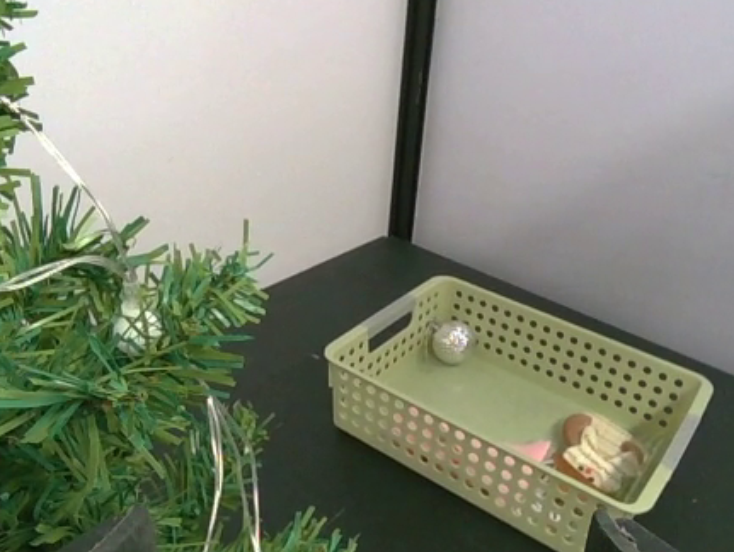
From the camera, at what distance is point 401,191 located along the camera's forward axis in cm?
103.4

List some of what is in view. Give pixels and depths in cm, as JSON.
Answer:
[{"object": "small cream-and-brown ornament", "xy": [600, 450], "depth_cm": 59.3}, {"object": "silver ball", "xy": [452, 341], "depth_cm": 70.7}]

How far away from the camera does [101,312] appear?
0.20m

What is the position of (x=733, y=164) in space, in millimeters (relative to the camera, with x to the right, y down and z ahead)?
(400, -121, 733)

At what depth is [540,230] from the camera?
918 mm

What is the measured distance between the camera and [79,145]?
630 mm

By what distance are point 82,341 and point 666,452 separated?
46.0 cm

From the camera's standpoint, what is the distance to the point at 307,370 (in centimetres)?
71.2

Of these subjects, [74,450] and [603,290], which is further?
[603,290]

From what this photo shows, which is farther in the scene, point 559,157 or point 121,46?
point 559,157

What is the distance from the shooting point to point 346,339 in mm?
614

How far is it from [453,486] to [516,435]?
0.11m

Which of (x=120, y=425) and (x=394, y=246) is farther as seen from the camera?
(x=394, y=246)

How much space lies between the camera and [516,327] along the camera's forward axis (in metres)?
0.70

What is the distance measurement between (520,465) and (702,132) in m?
0.47

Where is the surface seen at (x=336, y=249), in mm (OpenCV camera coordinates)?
(-45, -37, 980)

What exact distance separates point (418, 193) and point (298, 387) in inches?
17.96

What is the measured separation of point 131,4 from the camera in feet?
2.05
